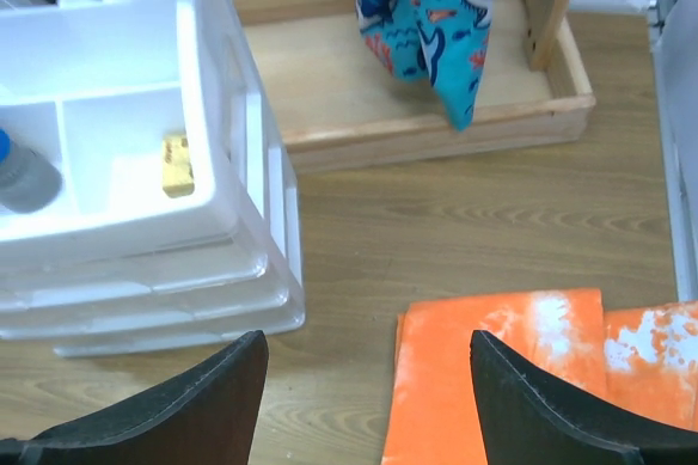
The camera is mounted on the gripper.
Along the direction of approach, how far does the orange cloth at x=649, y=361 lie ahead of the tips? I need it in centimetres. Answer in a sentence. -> It's 11.1 centimeters.
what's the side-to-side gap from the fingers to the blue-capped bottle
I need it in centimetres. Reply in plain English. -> 17.6 centimeters to the left to line up with the blue-capped bottle.
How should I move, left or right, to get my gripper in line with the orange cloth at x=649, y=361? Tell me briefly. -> Looks like right.
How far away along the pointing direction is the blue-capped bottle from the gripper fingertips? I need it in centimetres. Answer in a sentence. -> It's 11.3 centimeters.
